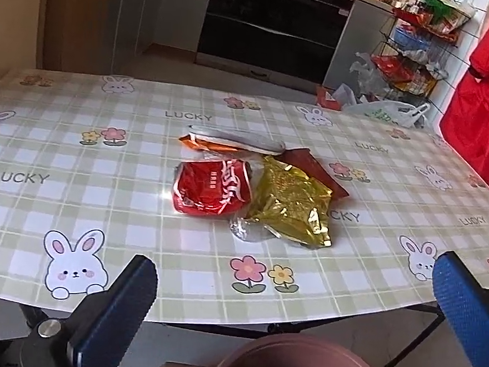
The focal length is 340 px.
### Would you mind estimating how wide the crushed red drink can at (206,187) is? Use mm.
93mm

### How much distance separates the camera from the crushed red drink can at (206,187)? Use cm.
41.7cm

